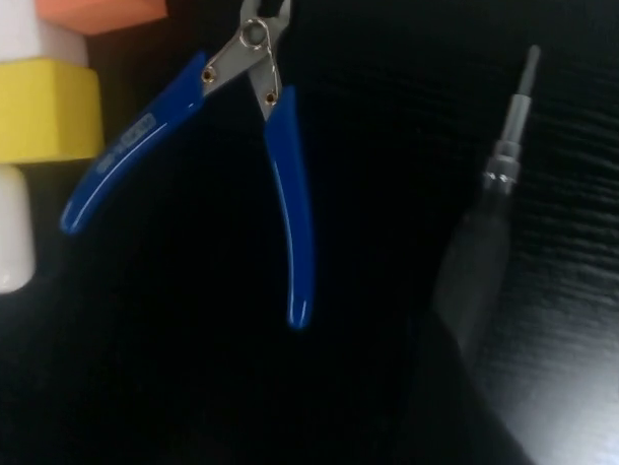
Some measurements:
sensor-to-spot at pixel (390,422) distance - 9.3 inches
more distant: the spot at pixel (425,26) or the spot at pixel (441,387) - the spot at pixel (425,26)
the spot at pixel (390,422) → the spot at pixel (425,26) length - 5.8 inches
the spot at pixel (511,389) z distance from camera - 9.1 inches
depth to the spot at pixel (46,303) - 9.8 inches
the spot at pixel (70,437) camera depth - 10.0 inches
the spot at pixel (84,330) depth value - 9.7 inches
